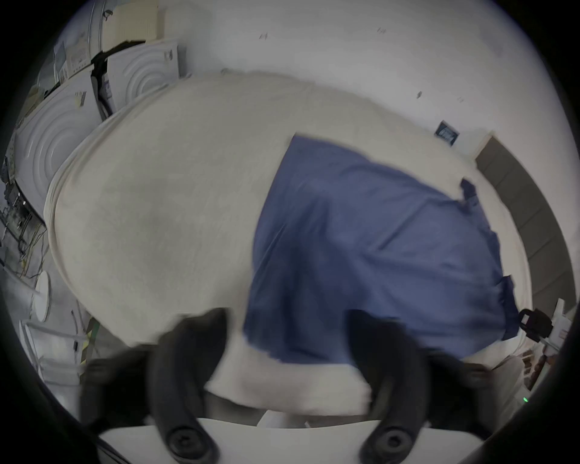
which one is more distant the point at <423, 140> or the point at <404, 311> the point at <423, 140>
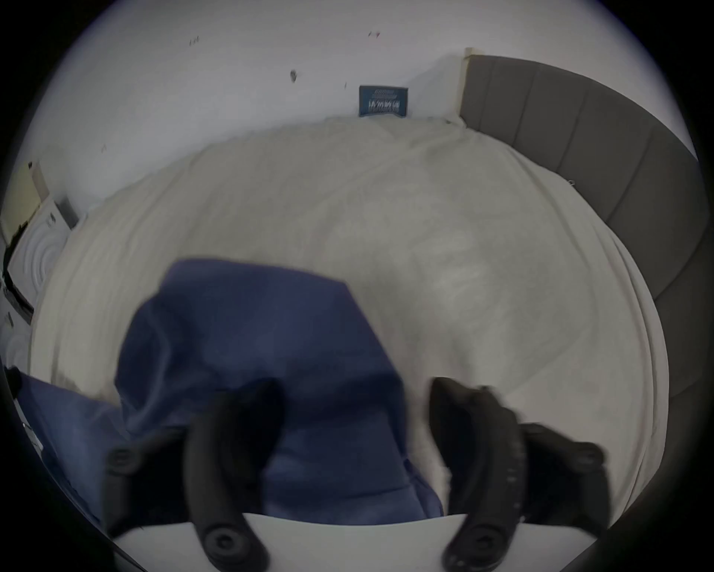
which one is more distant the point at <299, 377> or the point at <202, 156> the point at <202, 156>
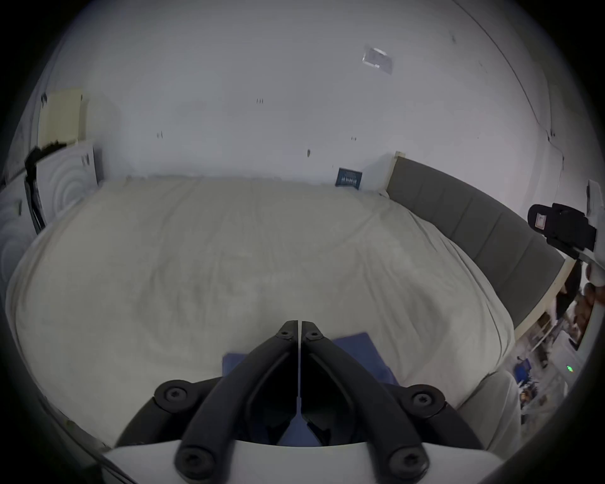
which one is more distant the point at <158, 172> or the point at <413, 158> the point at <413, 158>
